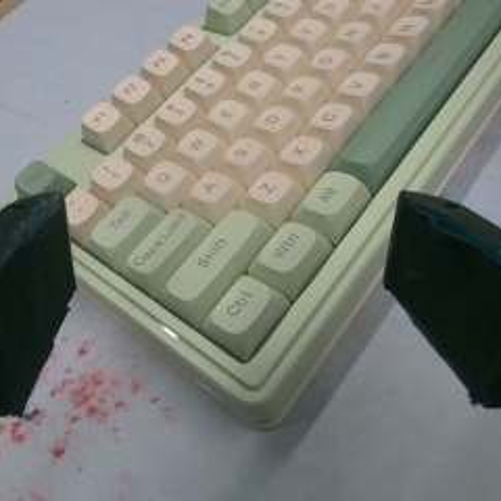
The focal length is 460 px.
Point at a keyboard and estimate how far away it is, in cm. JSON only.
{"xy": [305, 107], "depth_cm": 17.2}
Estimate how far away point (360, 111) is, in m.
0.17
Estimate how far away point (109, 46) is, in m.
0.30
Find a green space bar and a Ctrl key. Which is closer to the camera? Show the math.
Green space bar: pixel (374, 151), depth ≈ 15.1 cm
Ctrl key: pixel (251, 307), depth ≈ 13.1 cm
Comparison: 13.1 < 15.1
Closer to the camera: Ctrl key
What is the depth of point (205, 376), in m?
0.13
